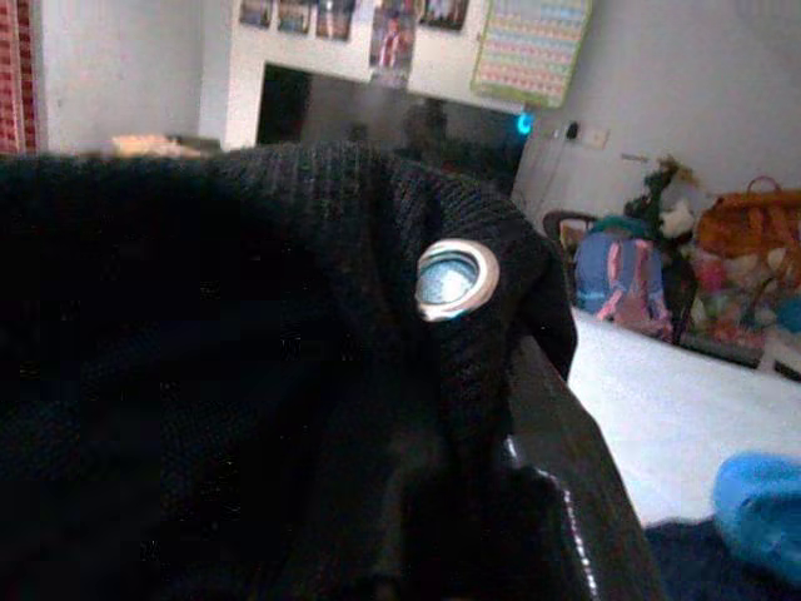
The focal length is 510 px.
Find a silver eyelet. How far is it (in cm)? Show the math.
Location: (457, 269)
Endpoints: (418, 280), (497, 280)
Span in the image = 497 − 418 = 79 px
Real span ≈ 1.1 cm
Distance = focal length × real span ÷ span in the image = 510 × 1.1 ÷ 79 = 7.1 cm
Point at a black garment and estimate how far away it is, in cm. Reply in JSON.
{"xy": [202, 312], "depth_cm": 7.1}
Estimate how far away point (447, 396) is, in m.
0.063
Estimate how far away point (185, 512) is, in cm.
7.0
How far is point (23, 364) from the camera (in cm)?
6.9
